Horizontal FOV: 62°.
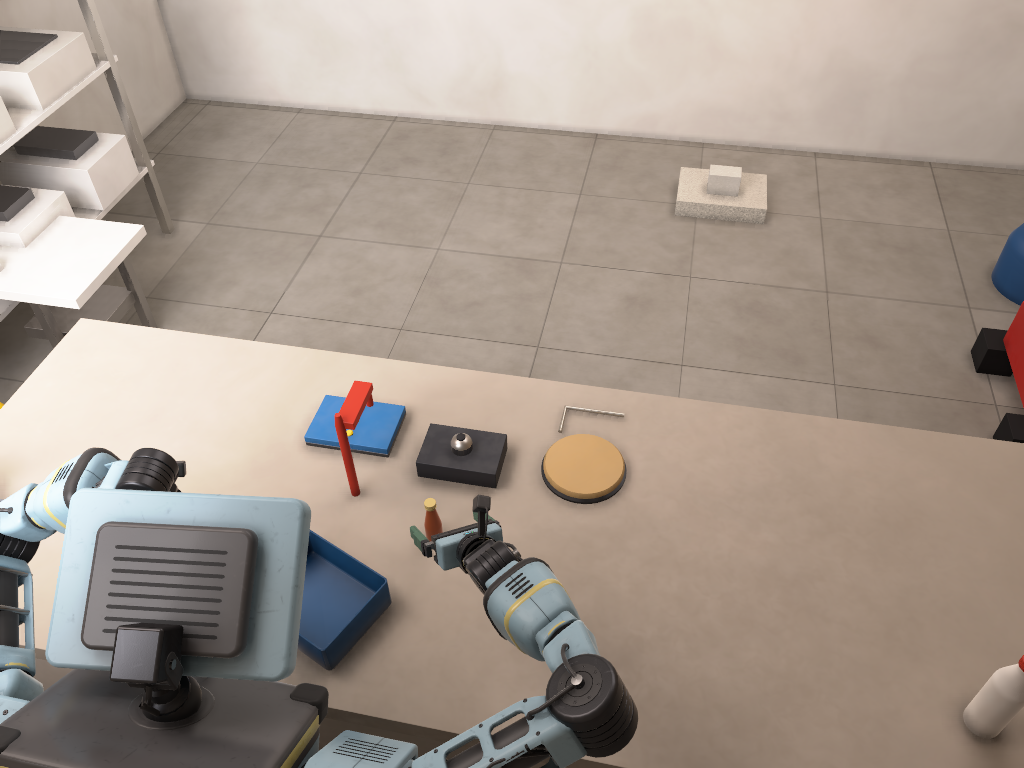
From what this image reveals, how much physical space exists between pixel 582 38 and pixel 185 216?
2.08 metres

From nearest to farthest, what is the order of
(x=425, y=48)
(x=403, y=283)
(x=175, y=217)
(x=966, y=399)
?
(x=966, y=399) < (x=403, y=283) < (x=175, y=217) < (x=425, y=48)

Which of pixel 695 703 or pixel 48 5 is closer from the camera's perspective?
pixel 695 703

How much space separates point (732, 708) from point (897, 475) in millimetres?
696

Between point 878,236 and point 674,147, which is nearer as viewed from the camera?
point 878,236

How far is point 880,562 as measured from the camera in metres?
1.71

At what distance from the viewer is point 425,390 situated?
2.08m

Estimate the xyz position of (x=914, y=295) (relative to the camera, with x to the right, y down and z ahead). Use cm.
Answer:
(163.7, -36.0, 344.4)

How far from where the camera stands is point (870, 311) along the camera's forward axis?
3377mm

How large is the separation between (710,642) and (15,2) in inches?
147.15

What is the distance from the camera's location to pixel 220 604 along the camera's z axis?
1.03m

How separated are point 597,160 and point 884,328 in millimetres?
1661

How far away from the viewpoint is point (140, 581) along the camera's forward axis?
104.6 centimetres

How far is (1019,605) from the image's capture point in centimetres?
163.4

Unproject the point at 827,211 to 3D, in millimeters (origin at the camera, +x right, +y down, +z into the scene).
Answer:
(1449, -792, 3888)

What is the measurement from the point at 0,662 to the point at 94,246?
2135 millimetres

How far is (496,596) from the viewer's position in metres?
1.21

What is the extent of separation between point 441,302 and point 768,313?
1.32 metres

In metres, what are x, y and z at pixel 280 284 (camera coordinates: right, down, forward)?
(-0.976, -0.419, 3.569)

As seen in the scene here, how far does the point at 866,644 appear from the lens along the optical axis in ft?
5.19

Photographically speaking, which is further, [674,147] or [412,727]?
[674,147]

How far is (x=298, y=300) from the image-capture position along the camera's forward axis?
3490mm

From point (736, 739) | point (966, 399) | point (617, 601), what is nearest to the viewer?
point (736, 739)
